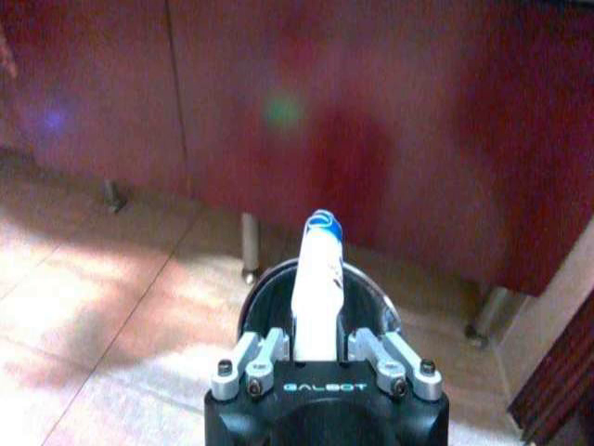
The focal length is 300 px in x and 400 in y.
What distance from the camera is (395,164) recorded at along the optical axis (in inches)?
21.95

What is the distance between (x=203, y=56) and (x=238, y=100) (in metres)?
0.082

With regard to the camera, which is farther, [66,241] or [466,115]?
[66,241]

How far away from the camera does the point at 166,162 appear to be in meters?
0.670

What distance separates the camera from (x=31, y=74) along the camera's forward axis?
0.643 m

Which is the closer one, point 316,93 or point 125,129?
point 316,93

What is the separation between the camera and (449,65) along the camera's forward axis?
464 millimetres

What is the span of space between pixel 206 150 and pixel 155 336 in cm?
34.7

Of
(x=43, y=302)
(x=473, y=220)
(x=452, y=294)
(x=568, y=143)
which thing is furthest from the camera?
(x=452, y=294)

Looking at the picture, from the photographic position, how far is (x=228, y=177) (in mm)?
654

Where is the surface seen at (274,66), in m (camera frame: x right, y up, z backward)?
(-0.044, 0.213, -0.526)

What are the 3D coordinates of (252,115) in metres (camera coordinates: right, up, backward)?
(-0.089, 0.162, -0.578)

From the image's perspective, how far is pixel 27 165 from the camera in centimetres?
108.2

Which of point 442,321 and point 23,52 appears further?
point 442,321

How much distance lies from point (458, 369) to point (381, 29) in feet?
1.947

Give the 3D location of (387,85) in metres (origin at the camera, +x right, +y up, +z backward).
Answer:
(0.146, 0.177, -0.498)

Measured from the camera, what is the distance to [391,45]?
18.46 inches

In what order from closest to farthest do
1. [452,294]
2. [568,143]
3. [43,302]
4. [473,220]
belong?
[568,143]
[473,220]
[43,302]
[452,294]

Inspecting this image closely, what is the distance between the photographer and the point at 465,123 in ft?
1.628

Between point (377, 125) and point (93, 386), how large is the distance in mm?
679

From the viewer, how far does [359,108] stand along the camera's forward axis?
52.6 centimetres

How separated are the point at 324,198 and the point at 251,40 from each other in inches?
10.21

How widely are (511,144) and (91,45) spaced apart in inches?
30.59
